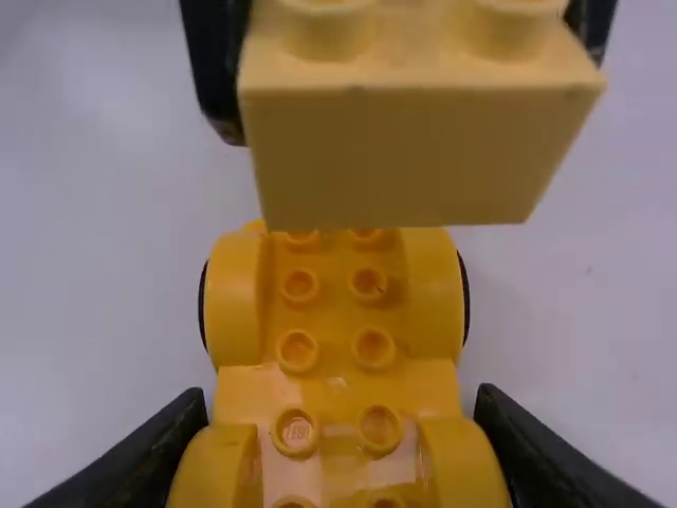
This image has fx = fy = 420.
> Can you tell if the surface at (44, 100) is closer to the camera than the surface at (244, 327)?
no
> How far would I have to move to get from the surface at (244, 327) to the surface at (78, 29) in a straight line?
A string stretched from the surface at (244, 327) to the surface at (78, 29) would measure 22.2 centimeters.
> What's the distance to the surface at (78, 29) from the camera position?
The distance between the lens and the surface at (78, 29) is 21.6 centimeters.
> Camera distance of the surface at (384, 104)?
The distance between the lens and the surface at (384, 104) is 3.8 centimeters.
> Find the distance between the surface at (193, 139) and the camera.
Along the camera's viewing axis, the surface at (193, 139) is 16.4 centimeters out.
